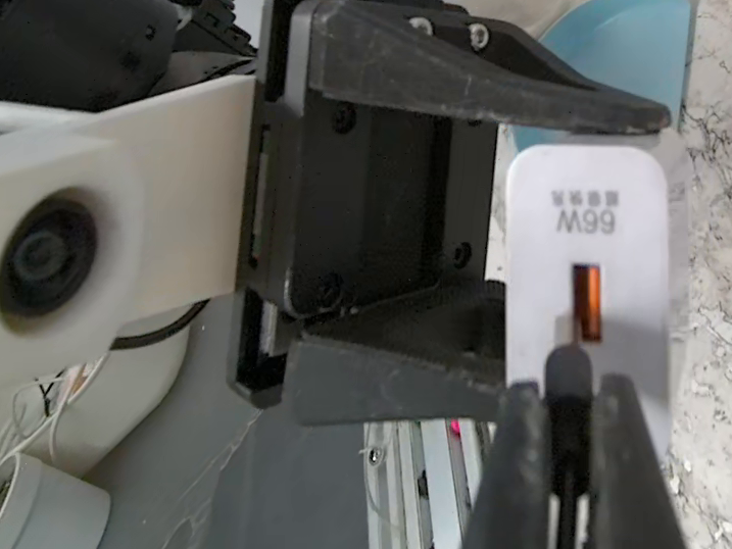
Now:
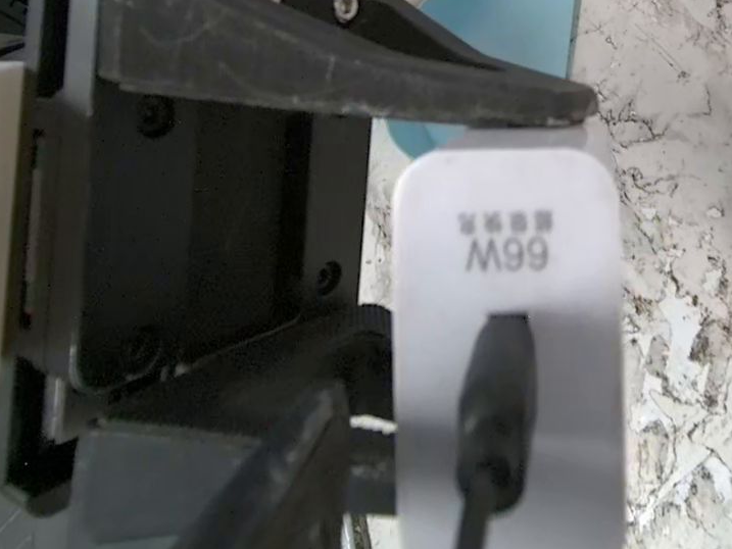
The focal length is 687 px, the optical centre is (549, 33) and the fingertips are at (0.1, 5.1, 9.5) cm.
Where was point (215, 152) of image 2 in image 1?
[382, 147]
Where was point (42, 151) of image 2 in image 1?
[268, 140]
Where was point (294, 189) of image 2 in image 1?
[437, 179]
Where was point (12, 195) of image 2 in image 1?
[245, 172]
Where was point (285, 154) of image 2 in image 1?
[431, 151]
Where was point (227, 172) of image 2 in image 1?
[390, 163]
